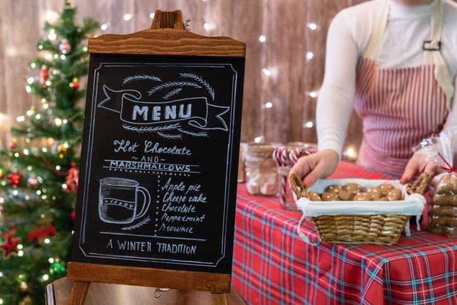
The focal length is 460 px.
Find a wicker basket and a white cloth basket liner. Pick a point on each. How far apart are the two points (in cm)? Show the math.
Wicker basket: at (361, 222), depth ≈ 107.6 cm
White cloth basket liner: at (360, 206), depth ≈ 105.2 cm
Offset across the image ≈ 4.1 cm
Depth offset = 107.6 − 105.2 = 2.4 cm
Total distance = √(offset across the image² + depth offset²) = √(4.1² + 2.4²) = 4.8 cm
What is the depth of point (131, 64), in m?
1.073
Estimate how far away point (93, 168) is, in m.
1.054
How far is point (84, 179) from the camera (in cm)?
105.0
